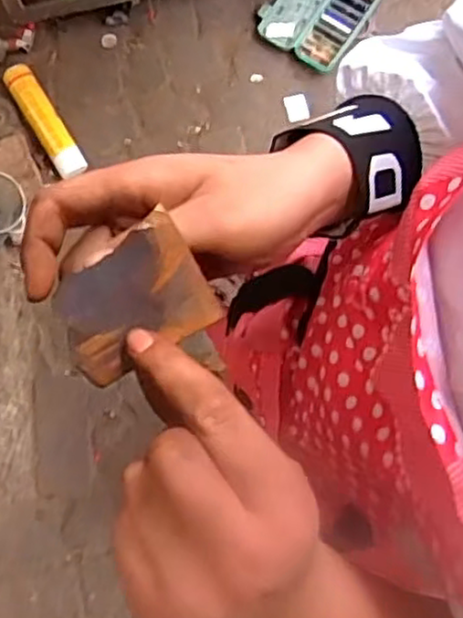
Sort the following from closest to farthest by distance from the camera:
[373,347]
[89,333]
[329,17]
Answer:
[89,333], [373,347], [329,17]

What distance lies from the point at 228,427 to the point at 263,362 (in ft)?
1.08

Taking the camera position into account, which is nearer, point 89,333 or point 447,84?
point 89,333

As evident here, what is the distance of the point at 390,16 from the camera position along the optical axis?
1622 millimetres

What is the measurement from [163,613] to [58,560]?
4.370ft

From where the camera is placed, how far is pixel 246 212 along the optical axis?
0.972ft

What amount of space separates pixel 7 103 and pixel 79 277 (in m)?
1.37

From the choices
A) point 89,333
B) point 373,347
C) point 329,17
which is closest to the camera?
point 89,333

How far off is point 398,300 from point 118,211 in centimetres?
14.6

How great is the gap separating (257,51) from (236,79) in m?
0.08

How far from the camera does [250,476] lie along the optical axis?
9.74 inches

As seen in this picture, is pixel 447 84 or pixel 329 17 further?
pixel 329 17

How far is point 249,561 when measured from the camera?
24.5 cm

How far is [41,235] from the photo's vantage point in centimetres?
28.7

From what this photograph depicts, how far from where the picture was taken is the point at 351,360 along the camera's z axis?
40.5 centimetres

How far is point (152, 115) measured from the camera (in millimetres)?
1576

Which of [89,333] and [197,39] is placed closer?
[89,333]

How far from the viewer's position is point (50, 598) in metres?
1.47

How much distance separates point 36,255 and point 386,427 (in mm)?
197

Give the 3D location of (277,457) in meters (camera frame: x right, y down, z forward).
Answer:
(0.015, 0.051, 0.254)

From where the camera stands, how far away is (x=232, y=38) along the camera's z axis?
1627mm

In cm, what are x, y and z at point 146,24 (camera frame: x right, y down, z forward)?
(-20.2, -68.1, 155.5)

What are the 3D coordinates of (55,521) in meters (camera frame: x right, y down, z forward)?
(-0.369, 0.433, 1.486)
